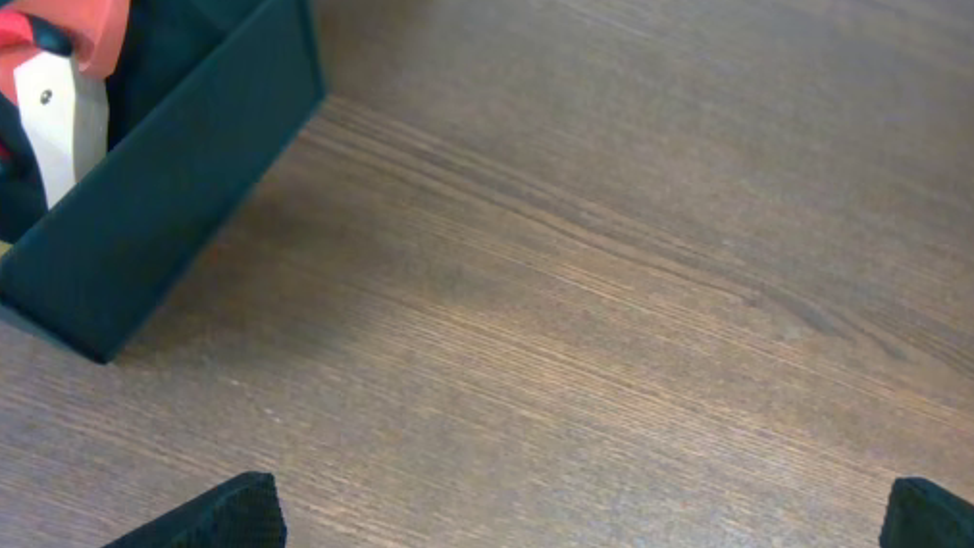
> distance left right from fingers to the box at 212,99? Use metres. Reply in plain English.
Laterally, the box at 212,99 lies away from the gripper tips by 0.160 metres left.
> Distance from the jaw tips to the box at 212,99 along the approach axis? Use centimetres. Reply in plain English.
Looking down the gripper's axis, the fingertips are behind the box at 212,99 by 20.2 centimetres.
